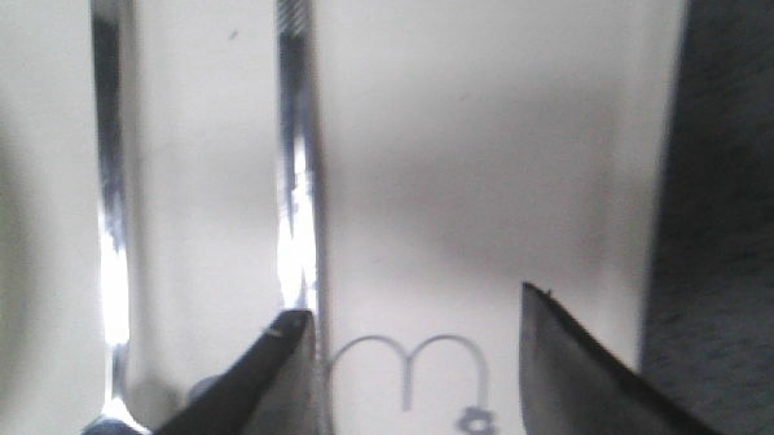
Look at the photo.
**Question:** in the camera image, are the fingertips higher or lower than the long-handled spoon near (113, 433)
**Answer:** higher

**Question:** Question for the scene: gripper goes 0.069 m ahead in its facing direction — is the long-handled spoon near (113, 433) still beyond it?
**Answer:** no

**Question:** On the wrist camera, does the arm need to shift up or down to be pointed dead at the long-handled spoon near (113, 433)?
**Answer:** down

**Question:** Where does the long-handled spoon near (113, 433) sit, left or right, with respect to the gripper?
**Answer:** left

